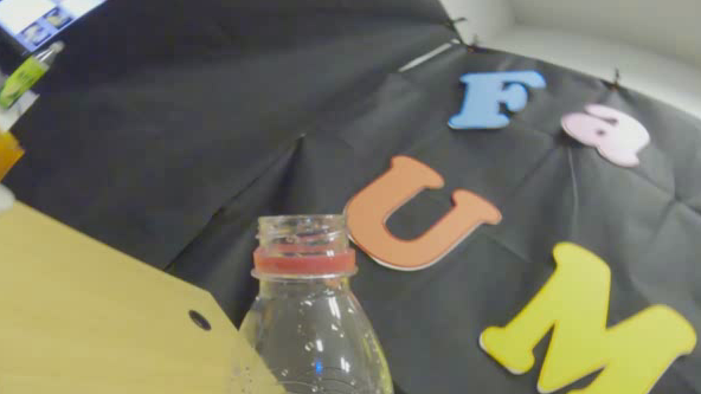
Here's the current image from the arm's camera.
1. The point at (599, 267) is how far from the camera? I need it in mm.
Around 650 millimetres.
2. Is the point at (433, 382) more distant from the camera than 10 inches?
yes
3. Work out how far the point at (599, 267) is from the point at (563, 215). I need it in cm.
About 16.8 centimetres.
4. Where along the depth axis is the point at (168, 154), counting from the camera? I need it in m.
Roughly 0.988 metres from the viewpoint.
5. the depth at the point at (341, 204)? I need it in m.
Somewhere near 0.984 metres.
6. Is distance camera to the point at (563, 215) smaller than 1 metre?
yes
